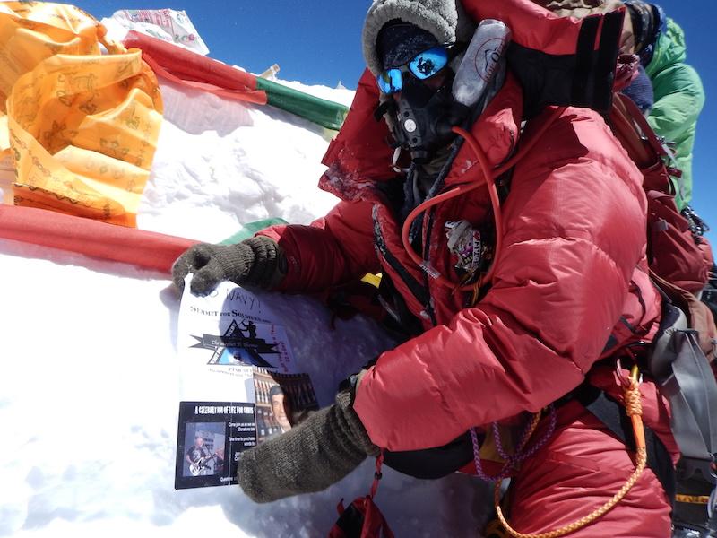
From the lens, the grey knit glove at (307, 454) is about 0.84 m away.
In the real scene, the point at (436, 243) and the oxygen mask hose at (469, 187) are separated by 0.13 m, point to point.
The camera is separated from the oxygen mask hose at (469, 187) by 0.86 m.
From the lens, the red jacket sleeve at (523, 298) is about 0.74 m away.
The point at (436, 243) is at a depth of 0.95 m.
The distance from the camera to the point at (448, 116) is 0.91 m.
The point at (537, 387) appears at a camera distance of 0.75 m.
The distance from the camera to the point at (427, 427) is 0.77 m.
